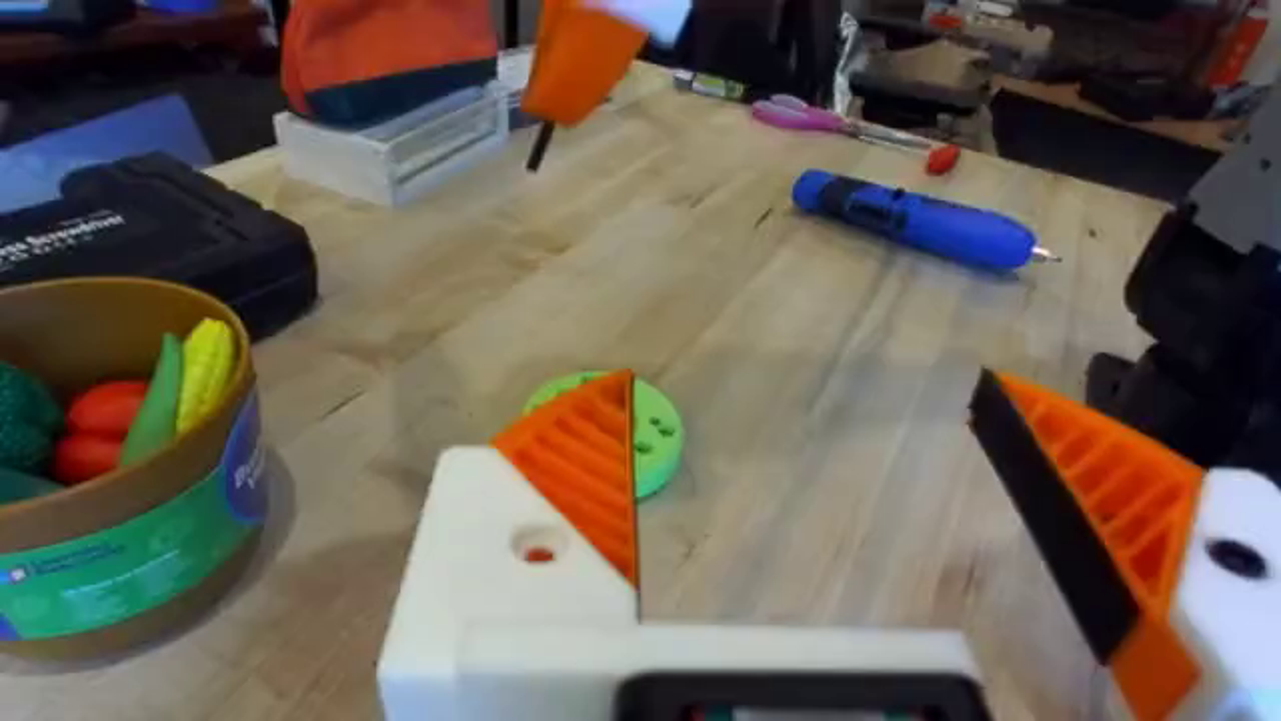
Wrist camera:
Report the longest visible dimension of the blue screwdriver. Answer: about 24 centimeters
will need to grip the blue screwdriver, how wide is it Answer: about 4 centimeters
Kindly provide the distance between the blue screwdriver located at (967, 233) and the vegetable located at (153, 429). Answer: about 57 centimeters
